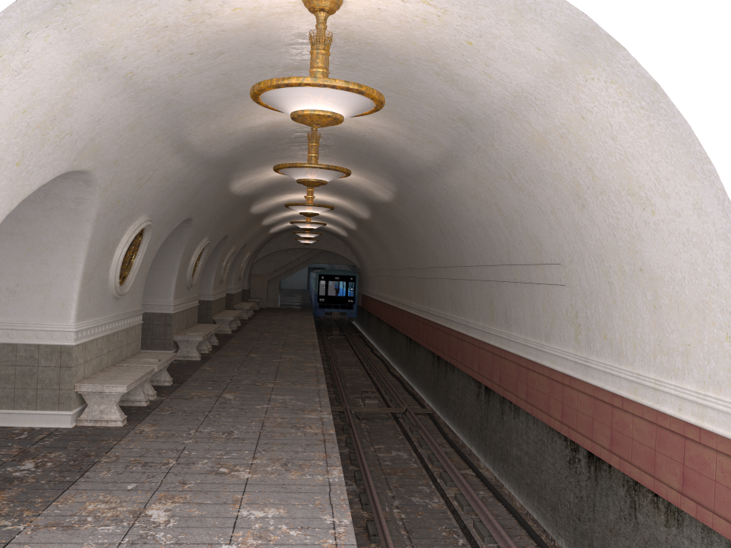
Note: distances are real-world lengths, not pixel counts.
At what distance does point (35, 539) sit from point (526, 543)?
17.1 feet

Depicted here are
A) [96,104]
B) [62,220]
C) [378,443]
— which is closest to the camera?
[96,104]

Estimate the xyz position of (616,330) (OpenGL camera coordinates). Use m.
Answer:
(2.31, -0.52, -6.16)

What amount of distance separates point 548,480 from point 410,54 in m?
5.20

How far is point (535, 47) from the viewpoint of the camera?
4726 mm

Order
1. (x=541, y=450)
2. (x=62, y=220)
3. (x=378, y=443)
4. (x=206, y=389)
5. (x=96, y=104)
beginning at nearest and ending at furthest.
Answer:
(x=96, y=104) → (x=62, y=220) → (x=541, y=450) → (x=206, y=389) → (x=378, y=443)

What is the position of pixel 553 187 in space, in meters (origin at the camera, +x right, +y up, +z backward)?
(1.81, 0.83, -6.46)

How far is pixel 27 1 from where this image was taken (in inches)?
150

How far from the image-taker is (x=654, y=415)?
5.50 m

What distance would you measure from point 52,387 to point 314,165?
13.3 ft

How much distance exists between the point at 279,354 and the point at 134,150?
904 centimetres

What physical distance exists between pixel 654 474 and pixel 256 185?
10.6m

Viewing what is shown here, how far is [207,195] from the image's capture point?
39.9ft

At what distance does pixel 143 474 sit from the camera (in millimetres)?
6289

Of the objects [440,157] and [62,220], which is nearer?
[62,220]

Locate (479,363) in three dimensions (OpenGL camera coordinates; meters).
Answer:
(1.87, -1.47, -10.99)

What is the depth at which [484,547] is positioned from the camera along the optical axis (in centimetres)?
747

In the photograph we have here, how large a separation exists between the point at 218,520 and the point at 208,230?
34.6 feet

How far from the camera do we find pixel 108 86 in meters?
5.46

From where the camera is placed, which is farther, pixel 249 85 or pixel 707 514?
pixel 249 85

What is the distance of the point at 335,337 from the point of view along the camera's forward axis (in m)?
31.9

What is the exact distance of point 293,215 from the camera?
79.7 ft

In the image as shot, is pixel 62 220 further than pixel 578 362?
Yes
